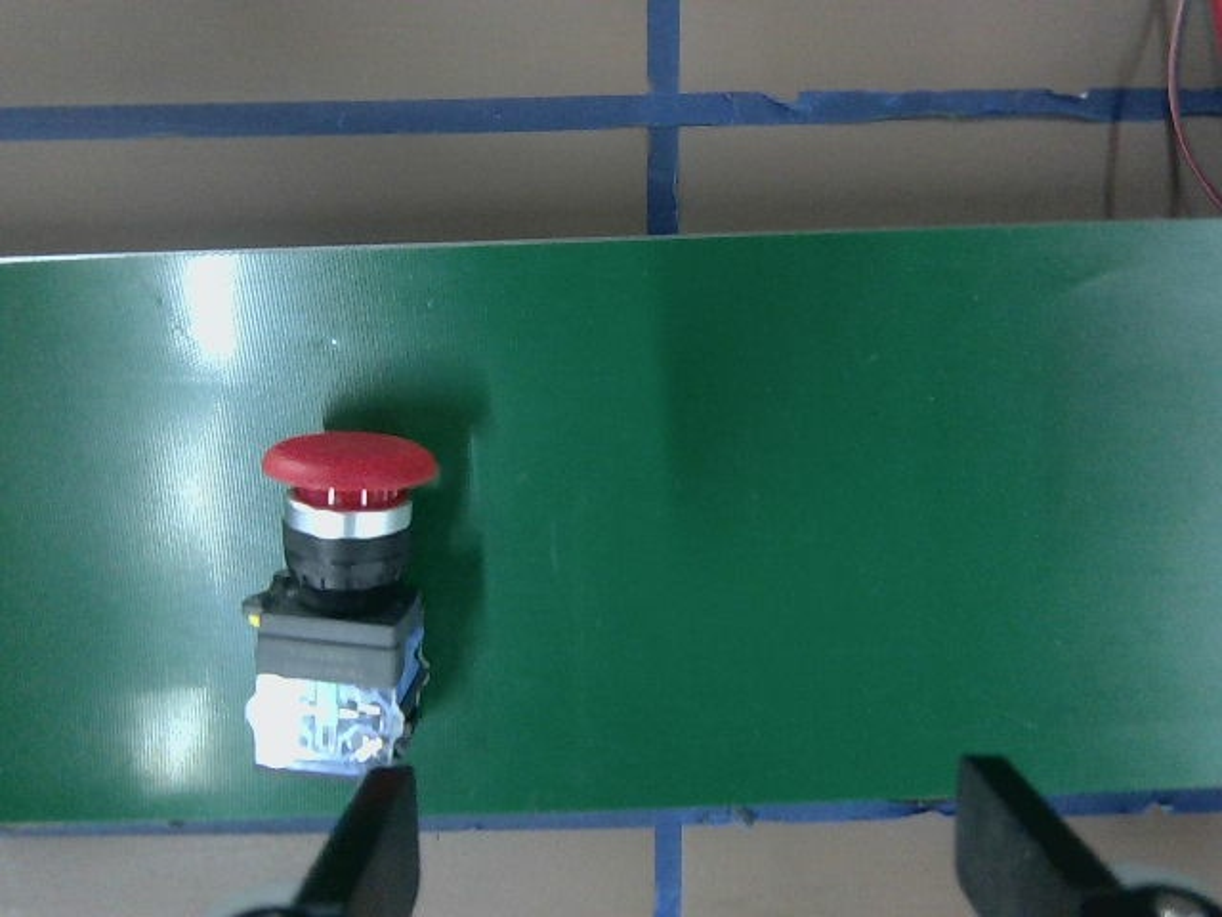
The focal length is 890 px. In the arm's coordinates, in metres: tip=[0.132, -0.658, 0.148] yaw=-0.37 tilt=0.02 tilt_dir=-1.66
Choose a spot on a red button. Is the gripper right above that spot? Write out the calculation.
Red button: pixel (346, 595)
Where the gripper would land: (659, 640)
Gap right in the picture ≈ -0.075 m
Gap up in the picture ≈ 0.020 m
Picture right, in the arm's axes = (cos(yaw), sin(yaw)) = (cos(-0.37), sin(-0.37)) = (0.932, -0.362)
Picture up, in the arm's axes = (-sin(yaw), cos(yaw)) = (0.362, 0.932)
Move = gap right × picture right + gap up × picture up = -0.075 × (0.932, -0.362) + 0.020 × (0.362, 0.932) = (-0.063, 0.046) m
New position = tip + move = (0.132, -0.658) + (-0.063, 0.046) = (0.069, -0.612) m
Length of the move = √((-0.063)² + 0.046²) = 0.078 m
Lined up (within 0.02 m)? 0.078 ≥ 0.02, so no
